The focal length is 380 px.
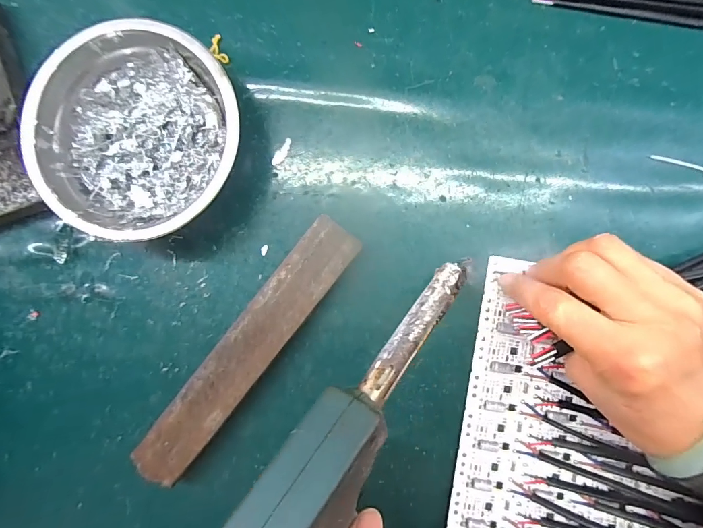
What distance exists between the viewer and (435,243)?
0.256m

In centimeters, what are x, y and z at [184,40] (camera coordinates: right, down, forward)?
(-9.8, -13.1, 22.7)

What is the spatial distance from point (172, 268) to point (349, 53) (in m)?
0.189

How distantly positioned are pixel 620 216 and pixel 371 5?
0.715ft

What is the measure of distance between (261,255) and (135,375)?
0.119 metres

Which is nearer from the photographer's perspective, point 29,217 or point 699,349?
point 699,349

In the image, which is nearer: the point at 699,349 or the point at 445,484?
the point at 699,349

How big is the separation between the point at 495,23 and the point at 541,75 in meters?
0.046

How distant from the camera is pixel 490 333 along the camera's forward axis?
0.252 metres

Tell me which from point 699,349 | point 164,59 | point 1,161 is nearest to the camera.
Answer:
point 699,349

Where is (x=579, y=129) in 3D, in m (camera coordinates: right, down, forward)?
(0.152, -0.089, 0.252)

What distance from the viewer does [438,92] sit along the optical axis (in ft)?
0.835

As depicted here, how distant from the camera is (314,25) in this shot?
0.857 feet

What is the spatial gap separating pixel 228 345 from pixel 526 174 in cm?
22.4

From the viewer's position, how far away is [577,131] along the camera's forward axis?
9.92 inches

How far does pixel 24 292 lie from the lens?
10.71 inches

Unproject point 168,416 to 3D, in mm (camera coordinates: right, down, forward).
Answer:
(-117, 97, 249)

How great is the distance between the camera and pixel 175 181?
0.259 m

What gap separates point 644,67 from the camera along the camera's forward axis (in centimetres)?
25.0

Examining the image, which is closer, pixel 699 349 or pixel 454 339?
pixel 699 349

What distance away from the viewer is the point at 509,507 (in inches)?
9.83

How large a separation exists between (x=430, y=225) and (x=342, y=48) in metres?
0.133

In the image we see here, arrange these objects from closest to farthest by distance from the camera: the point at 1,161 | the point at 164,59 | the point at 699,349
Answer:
the point at 699,349, the point at 164,59, the point at 1,161
